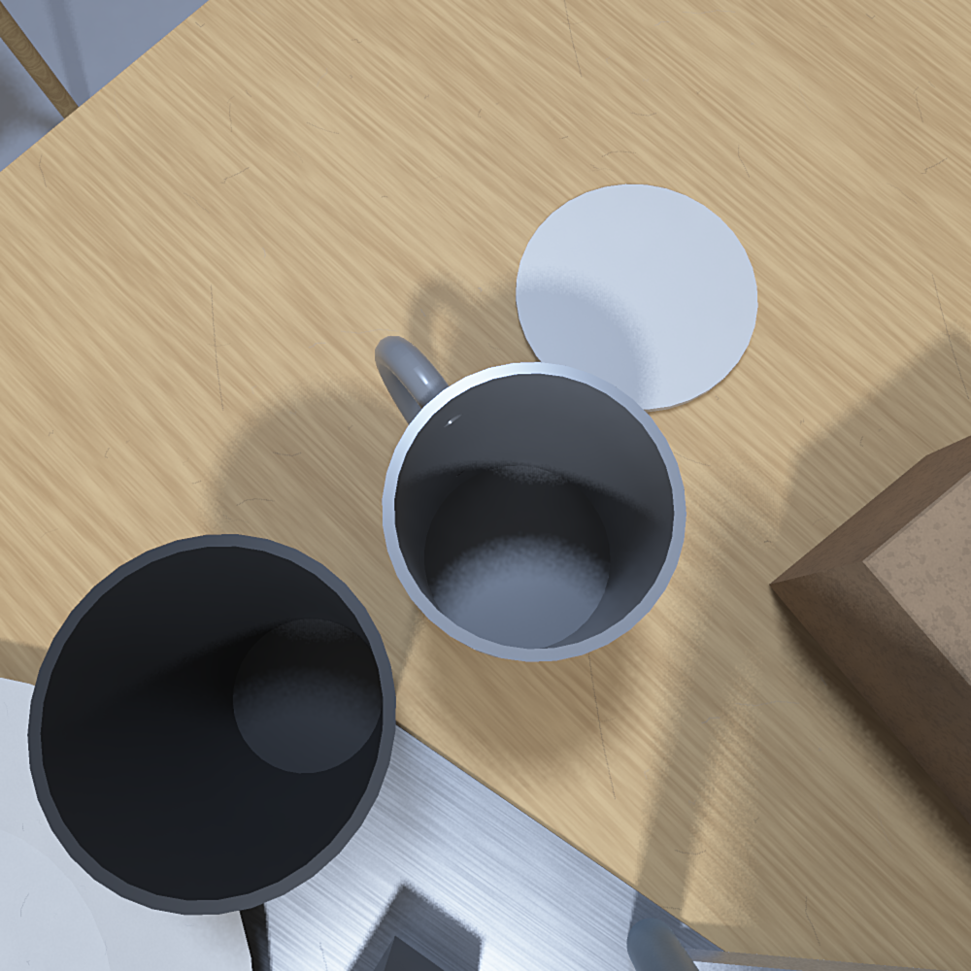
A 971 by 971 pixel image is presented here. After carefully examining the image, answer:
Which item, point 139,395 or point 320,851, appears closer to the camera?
point 320,851

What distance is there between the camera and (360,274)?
331mm

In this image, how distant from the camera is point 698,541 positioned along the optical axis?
0.309 meters

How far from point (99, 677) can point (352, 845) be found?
0.392 feet

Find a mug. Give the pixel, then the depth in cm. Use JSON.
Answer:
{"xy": [527, 505], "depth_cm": 30.7}

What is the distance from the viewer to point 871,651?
0.865 ft

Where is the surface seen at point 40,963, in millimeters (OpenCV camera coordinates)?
(-149, 160, 273)

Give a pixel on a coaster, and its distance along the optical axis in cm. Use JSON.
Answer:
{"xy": [638, 293], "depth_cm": 32.5}

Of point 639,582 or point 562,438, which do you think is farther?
point 562,438

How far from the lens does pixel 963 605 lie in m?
0.226

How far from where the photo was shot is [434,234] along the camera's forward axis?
33.5 cm

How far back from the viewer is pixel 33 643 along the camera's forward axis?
0.300m

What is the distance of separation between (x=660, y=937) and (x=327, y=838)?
0.434 feet

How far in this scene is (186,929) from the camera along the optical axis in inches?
10.50

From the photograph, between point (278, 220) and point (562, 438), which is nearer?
point (562, 438)

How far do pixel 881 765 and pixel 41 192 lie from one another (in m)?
0.398

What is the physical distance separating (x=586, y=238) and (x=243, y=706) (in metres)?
0.223

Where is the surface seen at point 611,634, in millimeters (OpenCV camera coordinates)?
(30, 36, 195)

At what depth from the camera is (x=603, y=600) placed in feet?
0.950
